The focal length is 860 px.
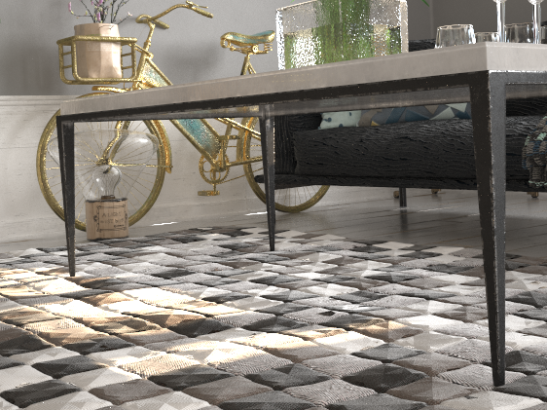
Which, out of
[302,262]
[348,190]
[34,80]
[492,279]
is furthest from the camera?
[348,190]

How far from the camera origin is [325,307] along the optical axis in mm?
1831

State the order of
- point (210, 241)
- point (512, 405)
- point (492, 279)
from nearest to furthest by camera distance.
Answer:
point (512, 405) → point (492, 279) → point (210, 241)

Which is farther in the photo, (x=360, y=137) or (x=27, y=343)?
(x=360, y=137)

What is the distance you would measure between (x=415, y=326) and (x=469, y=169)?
1274mm

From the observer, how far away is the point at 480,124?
1.21 metres

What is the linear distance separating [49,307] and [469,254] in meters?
1.20

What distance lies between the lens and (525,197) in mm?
4551

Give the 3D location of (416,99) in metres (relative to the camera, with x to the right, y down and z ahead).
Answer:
(0.34, -0.25, 2.03)

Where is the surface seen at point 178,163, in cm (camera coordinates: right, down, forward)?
(-45, -20, 405)

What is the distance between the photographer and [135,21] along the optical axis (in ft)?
12.4

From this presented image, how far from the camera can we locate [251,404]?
1183 mm

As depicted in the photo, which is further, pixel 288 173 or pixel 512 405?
pixel 288 173

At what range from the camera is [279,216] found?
13.4 feet

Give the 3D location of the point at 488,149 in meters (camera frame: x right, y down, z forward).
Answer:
(0.30, -0.08, 1.20)

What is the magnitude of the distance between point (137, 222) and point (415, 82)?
2753 mm

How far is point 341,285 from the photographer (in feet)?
6.88

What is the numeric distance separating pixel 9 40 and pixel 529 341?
107 inches

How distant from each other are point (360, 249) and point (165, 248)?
68 centimetres

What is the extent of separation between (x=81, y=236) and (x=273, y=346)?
7.39 ft

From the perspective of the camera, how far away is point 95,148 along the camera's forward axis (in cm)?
315

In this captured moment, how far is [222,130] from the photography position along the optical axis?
13.8 ft
